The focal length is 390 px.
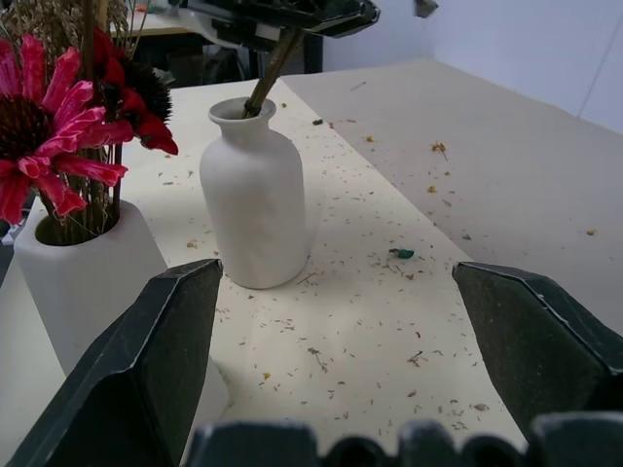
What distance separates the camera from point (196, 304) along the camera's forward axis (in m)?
0.08

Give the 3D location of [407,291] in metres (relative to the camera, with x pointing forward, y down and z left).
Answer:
(0.312, 0.047, -0.081)

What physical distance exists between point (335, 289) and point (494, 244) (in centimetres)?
16.5

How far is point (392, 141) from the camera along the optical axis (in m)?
0.55

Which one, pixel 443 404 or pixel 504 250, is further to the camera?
pixel 504 250

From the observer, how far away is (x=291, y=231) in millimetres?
281

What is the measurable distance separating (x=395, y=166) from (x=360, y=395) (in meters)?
0.31

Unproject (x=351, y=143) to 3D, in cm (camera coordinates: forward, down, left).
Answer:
(54.1, -12.6, -6.3)

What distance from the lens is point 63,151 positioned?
10.0cm

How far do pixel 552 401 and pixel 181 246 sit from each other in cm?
32.8

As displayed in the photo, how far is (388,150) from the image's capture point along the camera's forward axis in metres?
0.52

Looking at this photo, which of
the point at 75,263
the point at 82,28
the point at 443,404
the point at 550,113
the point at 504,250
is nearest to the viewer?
the point at 82,28

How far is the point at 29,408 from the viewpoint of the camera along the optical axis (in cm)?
23.4

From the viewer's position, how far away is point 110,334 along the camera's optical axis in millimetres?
64

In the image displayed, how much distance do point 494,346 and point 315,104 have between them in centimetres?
64.1

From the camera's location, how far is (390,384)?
24.7cm

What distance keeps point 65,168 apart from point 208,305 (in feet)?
0.20

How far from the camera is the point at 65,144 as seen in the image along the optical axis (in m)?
0.10

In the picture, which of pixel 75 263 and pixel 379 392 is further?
pixel 379 392

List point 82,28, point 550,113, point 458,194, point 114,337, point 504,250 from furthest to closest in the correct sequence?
point 550,113 → point 458,194 → point 504,250 → point 82,28 → point 114,337

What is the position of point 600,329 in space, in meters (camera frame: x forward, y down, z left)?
(0.063, 0.016, -0.049)

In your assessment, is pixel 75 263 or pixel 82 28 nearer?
pixel 82 28

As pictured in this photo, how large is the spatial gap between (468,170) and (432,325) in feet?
0.87
